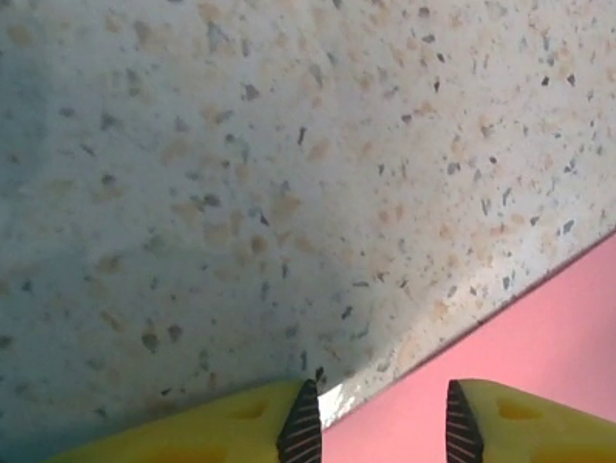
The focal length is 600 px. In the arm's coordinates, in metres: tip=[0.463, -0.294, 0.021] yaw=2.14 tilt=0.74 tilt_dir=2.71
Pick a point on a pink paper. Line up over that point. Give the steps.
Pink paper: pixel (573, 342)
Where the gripper would land: (349, 389)
Gap right in the image ~ 0.061 m
Gap up in the image ~ -0.006 m (measured parallel to the ground, though from here the point appears above the landing spot)
Image right, in the arm's axes = (cos(yaw), sin(yaw)) = (cos(2.14), sin(2.14)) = (-0.539, 0.842)
Image up, in the arm's axes = (-sin(yaw), cos(yaw)) = (-0.842, -0.539)
Move = gap right * image right + gap up * image up = 0.061 * (-0.539, 0.842) + (-0.006) * (-0.842, -0.539) = (-0.028, 0.055) m
Target = tip + move = (0.463, -0.294) + (-0.028, 0.055) = (0.435, -0.239) m
Distance to move = sqrt((-0.028)**2 + 0.055**2) = 0.062 m
Lined up before moving (within 0.02 m)? 0.062 >= 0.02, so no
